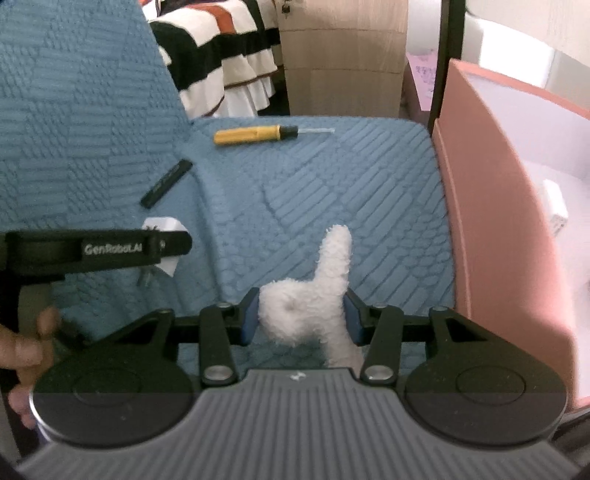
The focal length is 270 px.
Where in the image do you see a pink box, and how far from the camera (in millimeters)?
(490, 222), 150 millimeters

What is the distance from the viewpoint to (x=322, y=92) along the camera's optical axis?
0.876 meters

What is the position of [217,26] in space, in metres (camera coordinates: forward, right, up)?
(0.503, -0.201, 0.487)

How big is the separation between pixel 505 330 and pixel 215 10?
78.5cm

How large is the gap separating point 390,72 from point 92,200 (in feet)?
2.912

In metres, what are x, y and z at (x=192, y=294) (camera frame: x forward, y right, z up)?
(0.225, -0.097, -0.059)

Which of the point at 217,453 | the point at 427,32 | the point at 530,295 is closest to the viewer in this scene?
the point at 217,453

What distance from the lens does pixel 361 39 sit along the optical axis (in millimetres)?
688

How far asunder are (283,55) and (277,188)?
0.722 metres

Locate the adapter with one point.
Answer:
[166,225]

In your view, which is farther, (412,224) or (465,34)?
(465,34)

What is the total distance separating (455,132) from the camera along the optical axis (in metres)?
0.233

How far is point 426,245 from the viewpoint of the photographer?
22.4 centimetres

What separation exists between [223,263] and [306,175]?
0.132 metres

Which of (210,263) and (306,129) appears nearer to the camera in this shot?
(210,263)

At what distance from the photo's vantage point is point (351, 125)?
34.6 centimetres

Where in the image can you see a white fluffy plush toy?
(313, 299)

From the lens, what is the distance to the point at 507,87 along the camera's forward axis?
0.226m

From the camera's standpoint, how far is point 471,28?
0.739 metres

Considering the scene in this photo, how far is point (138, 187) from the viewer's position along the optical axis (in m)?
0.308
